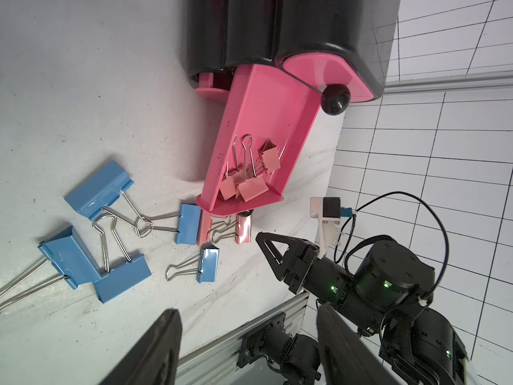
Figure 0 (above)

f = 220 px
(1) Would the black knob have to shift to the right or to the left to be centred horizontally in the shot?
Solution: left
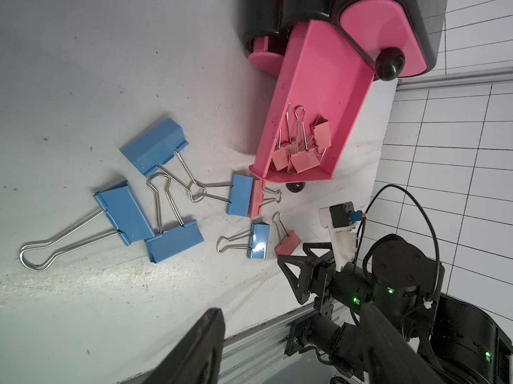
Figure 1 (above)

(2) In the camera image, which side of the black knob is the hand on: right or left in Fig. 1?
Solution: left
